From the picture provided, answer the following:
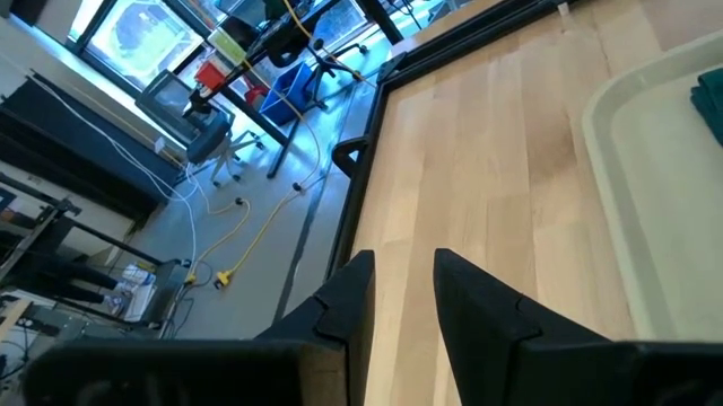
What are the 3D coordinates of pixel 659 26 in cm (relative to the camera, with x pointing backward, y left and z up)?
(-39.7, -32.3, 19.9)

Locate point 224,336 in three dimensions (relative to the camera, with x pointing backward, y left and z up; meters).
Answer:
(-2.048, 0.792, -0.732)

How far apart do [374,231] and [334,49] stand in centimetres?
319.2

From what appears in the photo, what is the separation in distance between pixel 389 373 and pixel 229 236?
8.533ft

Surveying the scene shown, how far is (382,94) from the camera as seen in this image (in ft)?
2.229

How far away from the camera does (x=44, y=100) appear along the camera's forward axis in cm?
362.4

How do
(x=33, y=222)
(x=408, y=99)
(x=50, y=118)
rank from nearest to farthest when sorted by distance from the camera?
(x=408, y=99) < (x=33, y=222) < (x=50, y=118)

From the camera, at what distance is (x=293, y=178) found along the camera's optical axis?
2648mm

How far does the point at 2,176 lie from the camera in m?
2.161

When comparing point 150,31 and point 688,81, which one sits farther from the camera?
point 150,31

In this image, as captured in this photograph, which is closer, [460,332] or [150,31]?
[460,332]

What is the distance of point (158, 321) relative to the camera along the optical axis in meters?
2.595

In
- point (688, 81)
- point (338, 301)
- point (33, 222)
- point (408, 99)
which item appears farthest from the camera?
point (33, 222)

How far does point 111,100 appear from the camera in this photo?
391.3 cm

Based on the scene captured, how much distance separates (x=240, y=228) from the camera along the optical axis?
271.7 centimetres

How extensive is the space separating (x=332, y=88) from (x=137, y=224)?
10.064ft

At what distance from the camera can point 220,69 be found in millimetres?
2220

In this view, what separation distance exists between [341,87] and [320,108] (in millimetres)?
254

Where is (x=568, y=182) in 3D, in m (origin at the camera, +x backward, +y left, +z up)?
(-0.361, -0.203, 0.025)

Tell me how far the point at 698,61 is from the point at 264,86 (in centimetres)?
371.1

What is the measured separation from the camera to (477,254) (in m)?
0.380

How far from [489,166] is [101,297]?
331.9 cm
